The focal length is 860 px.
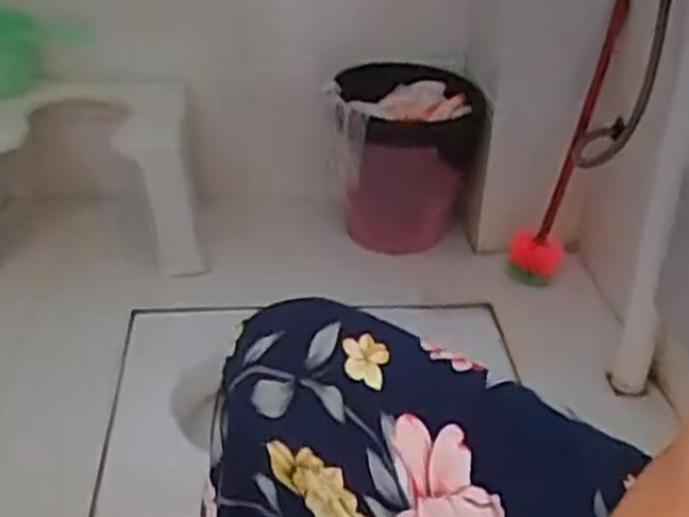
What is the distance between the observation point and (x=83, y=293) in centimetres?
165.0

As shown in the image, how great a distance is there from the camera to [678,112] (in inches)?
43.02

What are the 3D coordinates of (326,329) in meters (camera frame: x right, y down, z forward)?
(-0.010, 0.041, 0.492)

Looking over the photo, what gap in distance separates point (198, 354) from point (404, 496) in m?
1.217

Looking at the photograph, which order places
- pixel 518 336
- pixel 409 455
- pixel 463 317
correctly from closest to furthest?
pixel 409 455
pixel 463 317
pixel 518 336

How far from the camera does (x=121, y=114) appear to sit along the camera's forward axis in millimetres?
1436

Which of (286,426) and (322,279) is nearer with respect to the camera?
(286,426)

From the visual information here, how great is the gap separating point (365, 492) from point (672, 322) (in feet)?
2.292

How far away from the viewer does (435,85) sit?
5.024ft

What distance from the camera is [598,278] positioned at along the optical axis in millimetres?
1620

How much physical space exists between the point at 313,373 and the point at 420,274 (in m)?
1.164

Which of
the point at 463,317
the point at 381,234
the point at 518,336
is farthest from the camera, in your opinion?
the point at 518,336

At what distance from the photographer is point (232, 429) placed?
509mm

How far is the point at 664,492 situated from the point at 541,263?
3.926ft

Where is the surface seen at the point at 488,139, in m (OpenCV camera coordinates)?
(0.259, -0.213, 1.527)

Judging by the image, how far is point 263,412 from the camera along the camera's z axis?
493mm

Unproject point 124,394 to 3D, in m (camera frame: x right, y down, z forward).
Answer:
(-0.443, 0.275, 1.768)

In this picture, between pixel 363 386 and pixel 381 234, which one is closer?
pixel 363 386

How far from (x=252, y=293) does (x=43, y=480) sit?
675 millimetres

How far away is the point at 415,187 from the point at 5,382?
929mm

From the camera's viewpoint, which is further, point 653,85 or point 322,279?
point 322,279

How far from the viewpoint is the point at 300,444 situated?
0.481 meters

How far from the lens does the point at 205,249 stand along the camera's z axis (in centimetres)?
156.4
